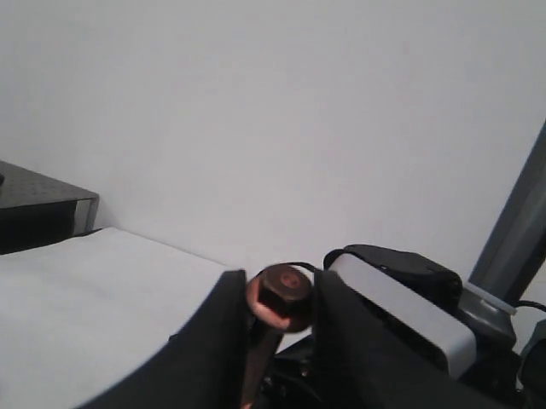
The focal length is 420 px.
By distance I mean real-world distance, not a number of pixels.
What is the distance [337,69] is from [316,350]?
0.707 m

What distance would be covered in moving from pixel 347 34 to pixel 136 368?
0.618m

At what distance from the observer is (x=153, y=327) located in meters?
0.534

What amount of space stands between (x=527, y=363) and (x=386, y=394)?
434mm

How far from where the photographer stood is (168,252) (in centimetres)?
81.6

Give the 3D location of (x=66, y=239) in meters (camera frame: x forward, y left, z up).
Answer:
(0.799, 0.389, -0.099)

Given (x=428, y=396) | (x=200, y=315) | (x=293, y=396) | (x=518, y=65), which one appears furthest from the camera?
(x=518, y=65)

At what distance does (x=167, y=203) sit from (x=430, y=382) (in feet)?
2.702

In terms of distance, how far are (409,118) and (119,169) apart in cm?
57.8

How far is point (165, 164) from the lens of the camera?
84.9cm

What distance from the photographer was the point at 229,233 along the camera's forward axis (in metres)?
0.827

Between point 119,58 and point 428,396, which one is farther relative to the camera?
point 119,58

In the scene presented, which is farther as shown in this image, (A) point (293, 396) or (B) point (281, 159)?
(B) point (281, 159)

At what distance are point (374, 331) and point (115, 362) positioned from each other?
0.437 metres

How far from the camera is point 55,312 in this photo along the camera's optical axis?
0.505 metres

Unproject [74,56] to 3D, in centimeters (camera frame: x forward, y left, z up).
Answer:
(87.8, 41.1, 26.9)

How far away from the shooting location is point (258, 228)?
81.3cm

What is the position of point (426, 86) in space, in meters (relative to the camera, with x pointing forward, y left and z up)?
(0.728, -0.262, 0.172)

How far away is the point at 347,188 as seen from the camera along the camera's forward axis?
770 mm

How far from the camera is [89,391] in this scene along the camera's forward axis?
1.290 feet

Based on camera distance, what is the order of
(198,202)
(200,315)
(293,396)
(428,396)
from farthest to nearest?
(198,202)
(293,396)
(200,315)
(428,396)

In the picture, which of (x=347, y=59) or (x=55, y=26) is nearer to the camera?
(x=347, y=59)

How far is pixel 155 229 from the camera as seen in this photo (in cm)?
86.4
